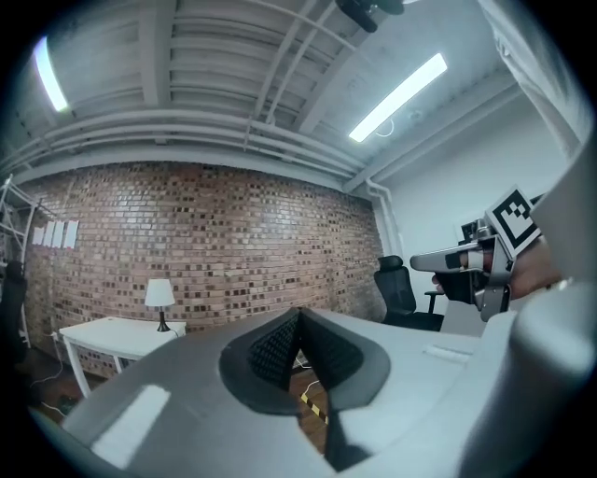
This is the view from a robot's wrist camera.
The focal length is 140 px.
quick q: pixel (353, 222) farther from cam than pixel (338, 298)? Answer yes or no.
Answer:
Yes
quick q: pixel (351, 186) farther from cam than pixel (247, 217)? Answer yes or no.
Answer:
Yes
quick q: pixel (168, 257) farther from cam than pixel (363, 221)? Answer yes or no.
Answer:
No
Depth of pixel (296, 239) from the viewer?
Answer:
About 161 centimetres from the camera.
